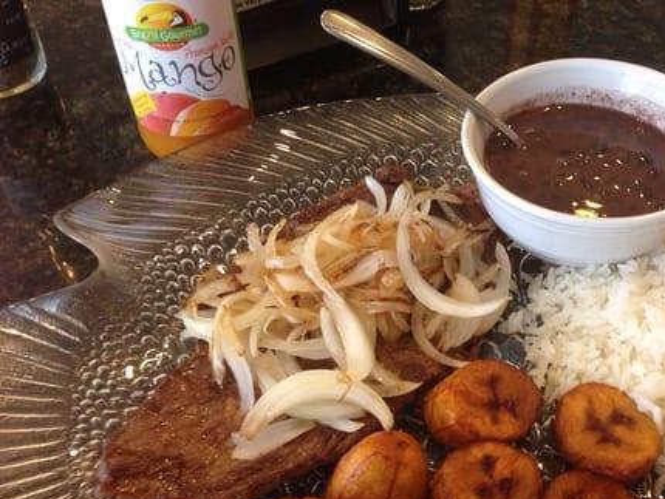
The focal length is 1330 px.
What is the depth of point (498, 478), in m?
0.509
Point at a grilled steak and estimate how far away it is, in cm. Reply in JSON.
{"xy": [209, 416], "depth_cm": 53.7}
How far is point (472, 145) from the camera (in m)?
0.579
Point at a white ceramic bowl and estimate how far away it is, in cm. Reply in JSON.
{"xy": [619, 96], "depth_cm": 60.4}
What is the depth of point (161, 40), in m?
0.583
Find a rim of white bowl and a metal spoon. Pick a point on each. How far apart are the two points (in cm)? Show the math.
Rim of white bowl: pixel (600, 221), depth ≈ 54.8 cm
Metal spoon: pixel (407, 65), depth ≈ 59.7 cm
Difference in the image plane ≈ 10.8 cm
Depth difference = 59.7 - 54.8 = 4.9 cm
Distance = sqrt(difference in the image plane^2 + depth difference^2) = sqrt(10.8^2 + 4.9^2) = 11.9 cm
